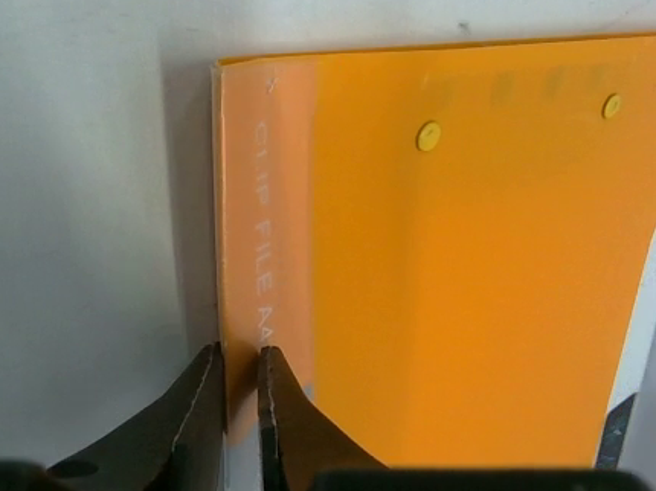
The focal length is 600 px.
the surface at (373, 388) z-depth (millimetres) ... 195
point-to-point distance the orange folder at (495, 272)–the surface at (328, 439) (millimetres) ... 147
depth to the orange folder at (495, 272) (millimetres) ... 220
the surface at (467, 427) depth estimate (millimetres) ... 242
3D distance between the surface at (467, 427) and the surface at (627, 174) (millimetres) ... 122
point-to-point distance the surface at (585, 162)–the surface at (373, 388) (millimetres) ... 117
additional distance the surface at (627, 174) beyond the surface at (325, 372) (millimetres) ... 81
